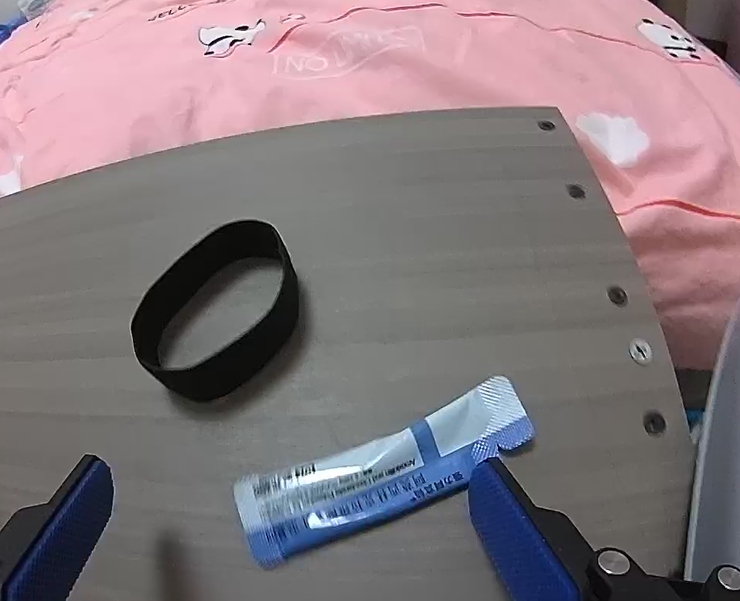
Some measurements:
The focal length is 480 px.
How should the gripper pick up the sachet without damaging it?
Grip it gently so that it doesn't burst or spill what's inside.
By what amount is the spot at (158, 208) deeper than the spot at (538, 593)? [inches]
around 4.9 in
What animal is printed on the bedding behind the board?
The bedding is printed with black and white pandas.
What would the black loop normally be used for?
It looks like a stretchy band, which would normally be worn on the wrist or wrapped around things to hold them together.
